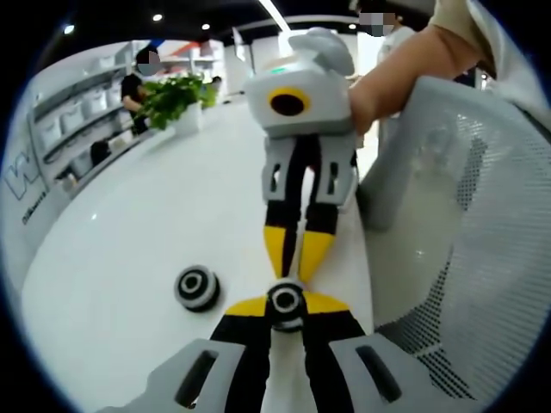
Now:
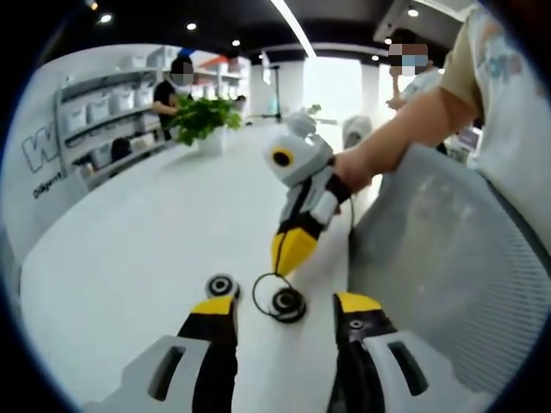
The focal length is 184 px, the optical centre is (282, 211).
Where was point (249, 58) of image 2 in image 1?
[221, 40]
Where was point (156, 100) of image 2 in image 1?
[124, 95]
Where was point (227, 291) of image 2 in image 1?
[202, 289]
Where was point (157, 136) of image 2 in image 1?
[135, 132]
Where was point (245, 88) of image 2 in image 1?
[220, 69]
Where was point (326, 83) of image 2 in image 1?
hidden
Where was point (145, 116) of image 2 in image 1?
[121, 114]
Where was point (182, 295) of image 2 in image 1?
[153, 301]
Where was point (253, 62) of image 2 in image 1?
[226, 43]
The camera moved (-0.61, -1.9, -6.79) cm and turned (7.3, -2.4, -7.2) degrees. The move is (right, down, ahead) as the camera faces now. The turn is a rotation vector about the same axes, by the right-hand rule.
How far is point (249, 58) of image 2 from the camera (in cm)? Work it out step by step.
Same point in image 1: (221, 40)
Lens distortion: too large to triangulate
Depth by eye ≈ 358.4 cm
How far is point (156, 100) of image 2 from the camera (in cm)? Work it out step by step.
Same point in image 1: (124, 95)
Lens distortion: too large to triangulate
Depth by eye ≈ 106.0 cm
